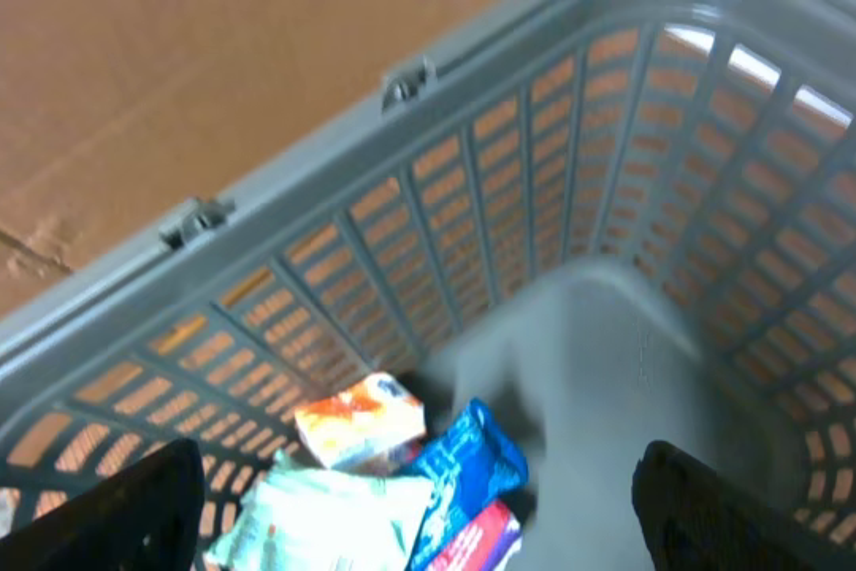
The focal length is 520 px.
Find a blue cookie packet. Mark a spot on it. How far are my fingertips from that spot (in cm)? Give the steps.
Where the fingertips would meet: at (411, 469), depth ≈ 9.5 cm
Blue cookie packet: at (473, 465), depth ≈ 31.1 cm
Ahead = object depth − fingertip depth = 31.1 − 9.5 = 21.6 cm
Right of the fingertips ≈ 3.5 cm
Down from the fingertips ≈ 7.4 cm
Total distance = √(ahead² + right² + down²) = √(21.6² + 3.5² + 7.4²) = 23.1 cm
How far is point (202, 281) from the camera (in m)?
0.220
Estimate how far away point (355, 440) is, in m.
0.349
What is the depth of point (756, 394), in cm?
36.5
